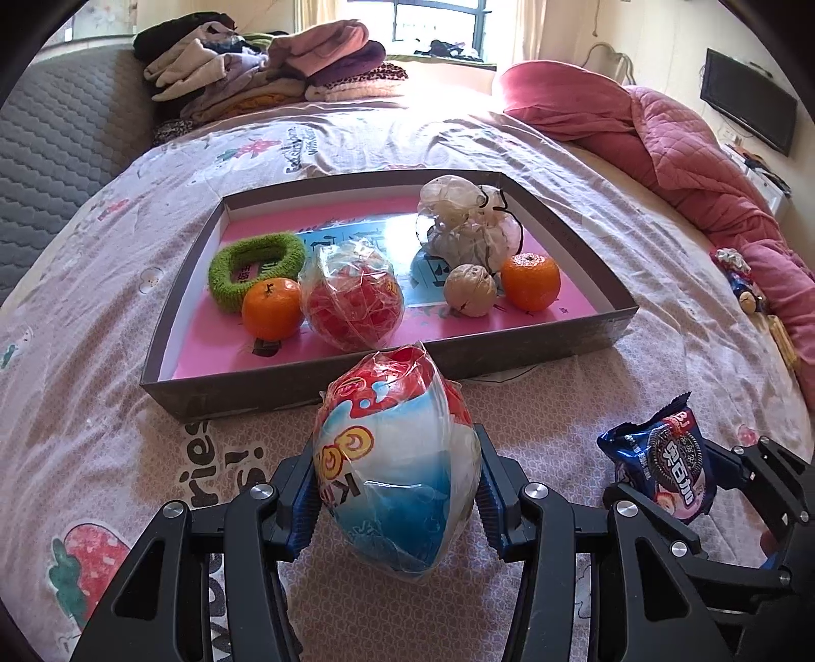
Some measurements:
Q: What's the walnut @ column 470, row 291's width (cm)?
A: 3.2 cm.
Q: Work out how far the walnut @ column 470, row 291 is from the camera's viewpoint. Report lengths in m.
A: 0.173 m.
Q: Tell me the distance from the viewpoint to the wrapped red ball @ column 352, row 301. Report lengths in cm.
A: 13.4 cm.
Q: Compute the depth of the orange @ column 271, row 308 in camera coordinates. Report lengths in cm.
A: 15.7 cm.
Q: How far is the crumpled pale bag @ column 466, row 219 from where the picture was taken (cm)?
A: 21.1 cm.
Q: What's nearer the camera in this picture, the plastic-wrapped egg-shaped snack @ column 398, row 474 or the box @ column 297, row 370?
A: The plastic-wrapped egg-shaped snack.
